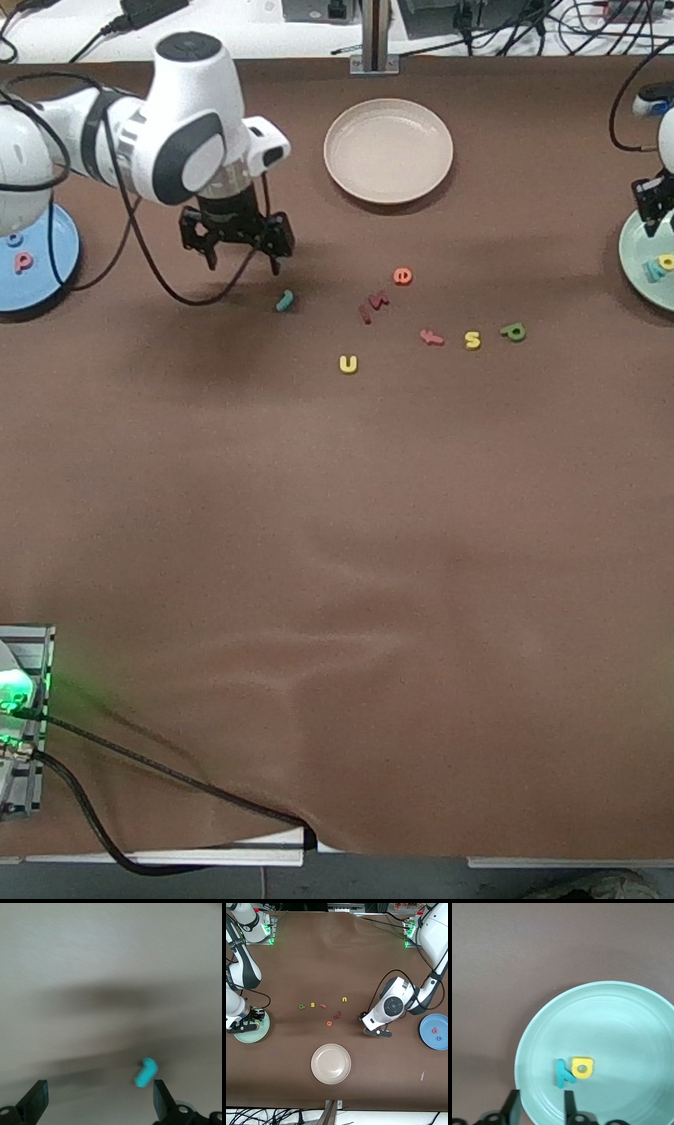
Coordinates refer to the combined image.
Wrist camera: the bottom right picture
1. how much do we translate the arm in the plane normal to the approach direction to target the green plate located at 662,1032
right by 13 cm; up by 5 cm
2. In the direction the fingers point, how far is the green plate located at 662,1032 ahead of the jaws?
roughly 7 cm
